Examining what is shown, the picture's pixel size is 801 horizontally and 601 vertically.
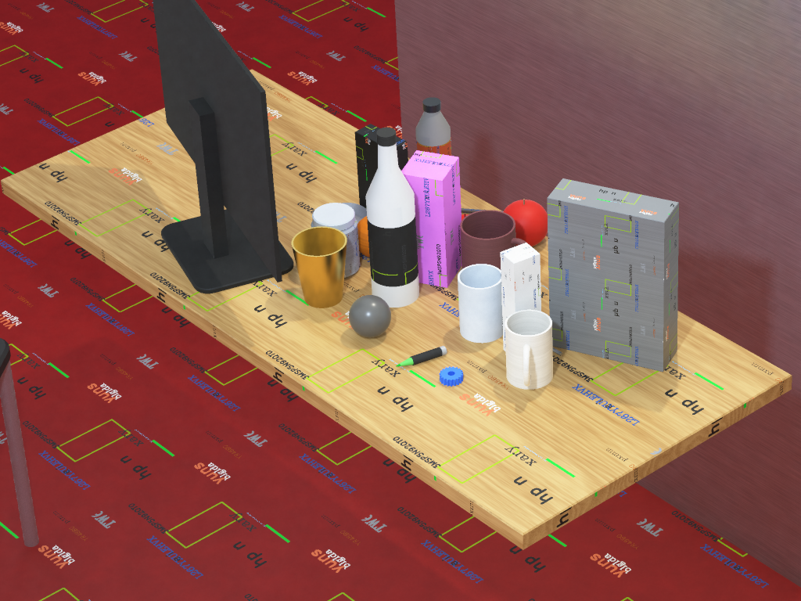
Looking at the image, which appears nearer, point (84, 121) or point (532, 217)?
point (532, 217)

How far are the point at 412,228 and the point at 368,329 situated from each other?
0.176m

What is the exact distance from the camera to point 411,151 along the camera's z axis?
524.4 centimetres

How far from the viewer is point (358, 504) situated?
200.13 inches

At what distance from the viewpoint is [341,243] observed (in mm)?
4221

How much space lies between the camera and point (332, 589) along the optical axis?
487.9 cm

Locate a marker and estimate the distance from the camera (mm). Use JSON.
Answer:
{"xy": [424, 356], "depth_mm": 4086}

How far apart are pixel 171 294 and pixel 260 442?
1024mm

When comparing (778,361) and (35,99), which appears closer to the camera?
(778,361)

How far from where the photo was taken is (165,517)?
16.661ft

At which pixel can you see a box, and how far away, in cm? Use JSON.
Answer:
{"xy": [436, 215], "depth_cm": 418.8}

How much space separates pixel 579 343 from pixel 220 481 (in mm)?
1279

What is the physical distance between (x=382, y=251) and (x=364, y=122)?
7.035 ft

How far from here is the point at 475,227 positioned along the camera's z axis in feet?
14.014

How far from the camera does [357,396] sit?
4.029 m

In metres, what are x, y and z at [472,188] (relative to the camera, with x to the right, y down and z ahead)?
(0.140, -0.215, 5.128)

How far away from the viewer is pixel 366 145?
14.258 ft

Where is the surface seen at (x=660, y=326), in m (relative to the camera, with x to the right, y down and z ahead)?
(0.392, 0.039, 3.997)

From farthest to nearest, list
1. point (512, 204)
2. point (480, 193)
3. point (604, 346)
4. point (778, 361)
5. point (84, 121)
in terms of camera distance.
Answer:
1. point (84, 121)
2. point (480, 193)
3. point (778, 361)
4. point (512, 204)
5. point (604, 346)
